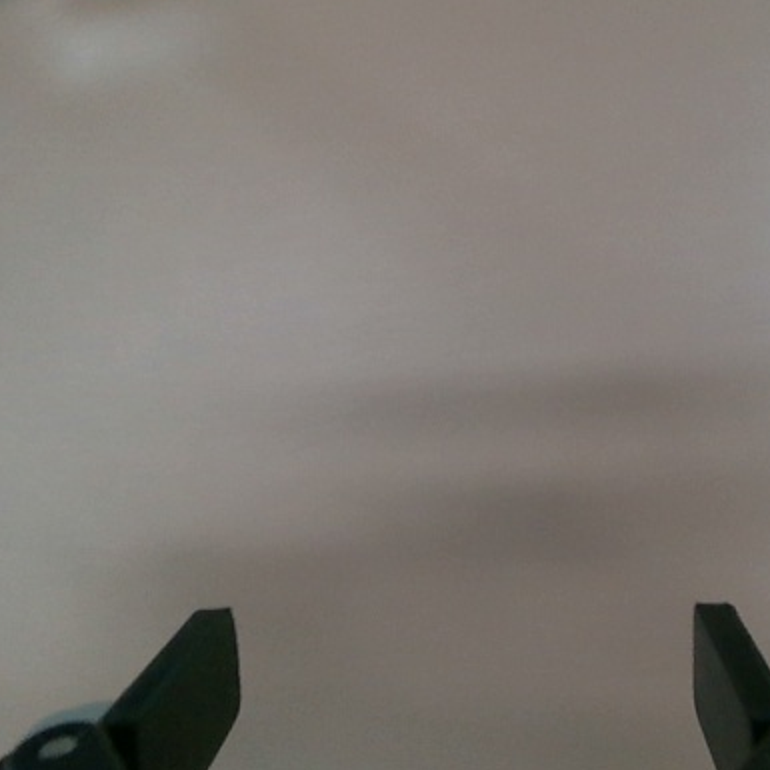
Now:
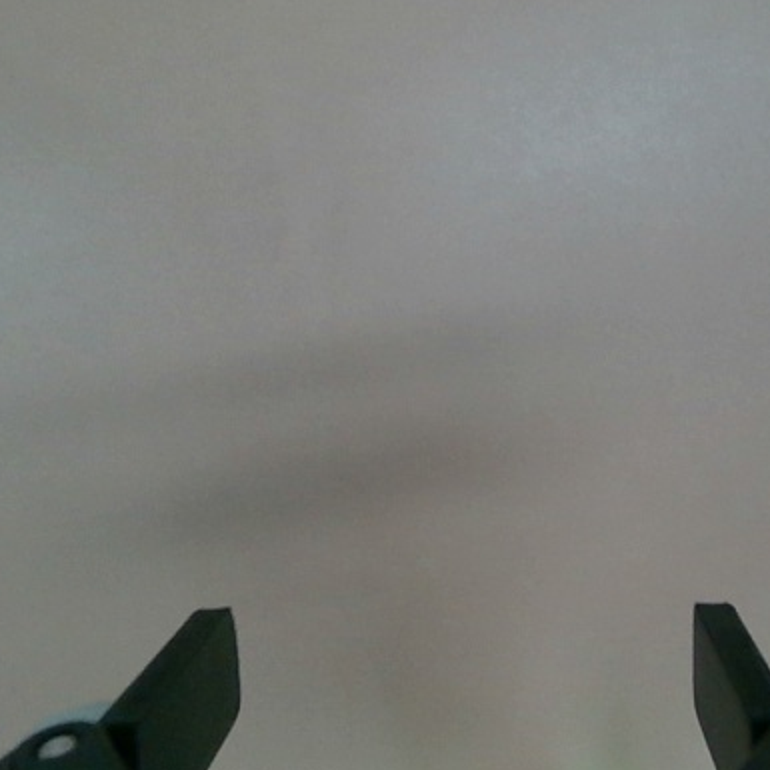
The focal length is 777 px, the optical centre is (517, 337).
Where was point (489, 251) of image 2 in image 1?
out of view
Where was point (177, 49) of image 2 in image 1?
[655, 139]
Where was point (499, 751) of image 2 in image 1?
out of view
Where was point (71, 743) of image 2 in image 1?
on the gripper
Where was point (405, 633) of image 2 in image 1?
out of view
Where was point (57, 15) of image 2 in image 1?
[510, 93]
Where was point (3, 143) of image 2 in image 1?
[421, 246]
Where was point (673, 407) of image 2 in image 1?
out of view
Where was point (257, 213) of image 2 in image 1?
[731, 370]
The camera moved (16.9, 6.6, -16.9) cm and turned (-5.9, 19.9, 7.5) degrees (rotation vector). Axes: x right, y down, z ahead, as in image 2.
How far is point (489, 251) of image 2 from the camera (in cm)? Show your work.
In image 1: out of view, so can't triangulate
Depth by eye ≈ 61.8 cm
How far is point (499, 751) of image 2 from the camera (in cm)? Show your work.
In image 1: out of view, so can't triangulate
Depth by eye ≈ 69.3 cm
